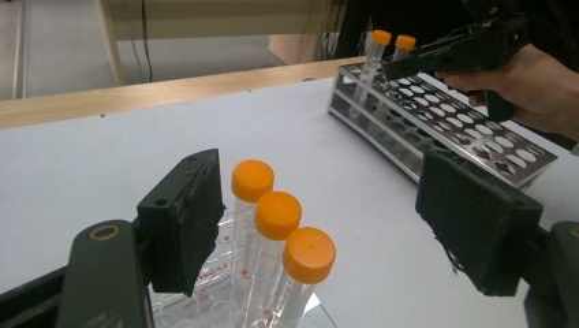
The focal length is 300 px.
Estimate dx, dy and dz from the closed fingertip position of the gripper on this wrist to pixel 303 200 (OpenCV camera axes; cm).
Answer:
(0.5, 3.1, 18.9)

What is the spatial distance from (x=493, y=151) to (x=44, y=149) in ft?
1.476

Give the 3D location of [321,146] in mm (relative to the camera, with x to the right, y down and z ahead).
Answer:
(42, -21, 375)

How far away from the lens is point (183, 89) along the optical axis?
466mm

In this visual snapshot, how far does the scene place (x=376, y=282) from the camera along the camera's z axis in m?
0.245

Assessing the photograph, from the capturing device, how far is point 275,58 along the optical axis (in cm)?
228.9

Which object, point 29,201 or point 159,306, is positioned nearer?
point 159,306

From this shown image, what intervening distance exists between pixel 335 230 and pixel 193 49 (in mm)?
2240

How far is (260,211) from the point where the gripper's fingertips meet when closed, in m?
0.032

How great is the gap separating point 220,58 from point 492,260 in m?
2.275

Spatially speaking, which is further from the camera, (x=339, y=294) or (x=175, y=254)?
(x=339, y=294)

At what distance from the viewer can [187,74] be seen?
1.880 meters

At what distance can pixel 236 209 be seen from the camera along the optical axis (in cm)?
15.4

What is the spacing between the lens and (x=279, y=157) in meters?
0.347

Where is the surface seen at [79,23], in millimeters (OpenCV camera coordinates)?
(-1634, -1093, 2300)

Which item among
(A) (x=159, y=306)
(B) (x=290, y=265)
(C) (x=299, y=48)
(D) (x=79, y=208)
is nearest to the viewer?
(B) (x=290, y=265)

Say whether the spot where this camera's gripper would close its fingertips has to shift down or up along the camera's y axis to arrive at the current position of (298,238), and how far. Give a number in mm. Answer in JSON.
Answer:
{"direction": "down", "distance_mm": 24}

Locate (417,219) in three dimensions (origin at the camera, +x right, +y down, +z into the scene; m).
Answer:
(0.134, 0.058, 0.306)

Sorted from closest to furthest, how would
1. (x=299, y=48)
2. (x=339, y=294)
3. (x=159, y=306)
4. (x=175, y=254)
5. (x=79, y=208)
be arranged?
(x=175, y=254) < (x=159, y=306) < (x=339, y=294) < (x=79, y=208) < (x=299, y=48)

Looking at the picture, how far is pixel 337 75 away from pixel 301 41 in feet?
5.230

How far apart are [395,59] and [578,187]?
1.017ft

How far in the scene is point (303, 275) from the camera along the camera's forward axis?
0.376 ft

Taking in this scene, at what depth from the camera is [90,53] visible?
194.9cm

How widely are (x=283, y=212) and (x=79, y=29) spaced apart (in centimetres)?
282.2

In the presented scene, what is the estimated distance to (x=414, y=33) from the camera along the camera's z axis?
1.308 metres

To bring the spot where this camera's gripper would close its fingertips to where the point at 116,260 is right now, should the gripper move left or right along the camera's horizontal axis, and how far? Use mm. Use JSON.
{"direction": "left", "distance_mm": 43}

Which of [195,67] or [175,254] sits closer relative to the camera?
[175,254]
